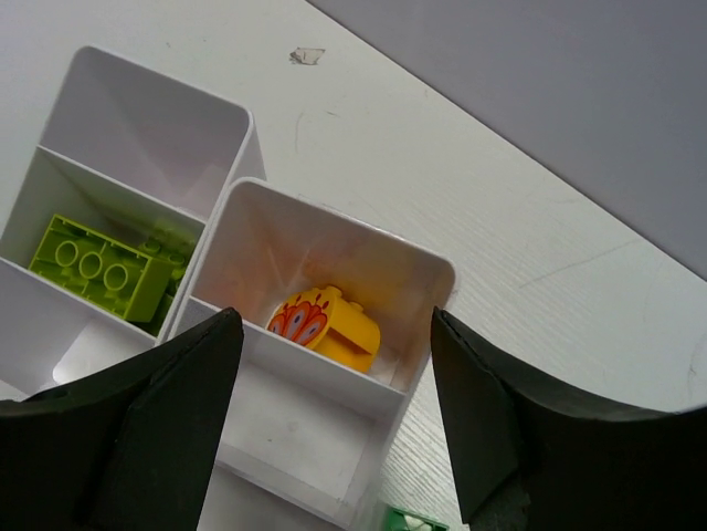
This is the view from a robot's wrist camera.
1. Would a block dropped immediately to the image-right of the yellow lego located at (325, 323) crowd the space between the yellow lego located at (325, 323) and the lime green brick located at (114, 276)?
No
2. Gripper's trailing side when heading for the lime green brick located at (114, 276), camera view: right or left?
Right
